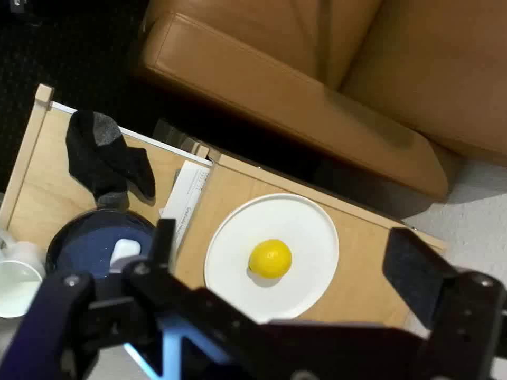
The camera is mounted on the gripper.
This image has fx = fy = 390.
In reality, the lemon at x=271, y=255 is 7.3 cm wide.
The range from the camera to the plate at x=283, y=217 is 70.9 cm.
